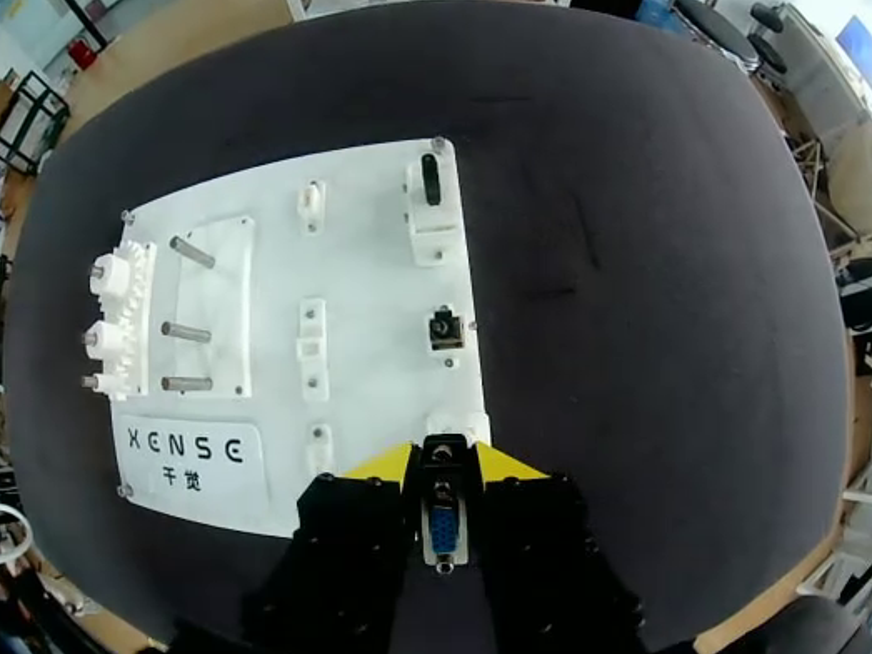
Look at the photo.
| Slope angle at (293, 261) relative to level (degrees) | 0 |
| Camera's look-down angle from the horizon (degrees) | 82 |
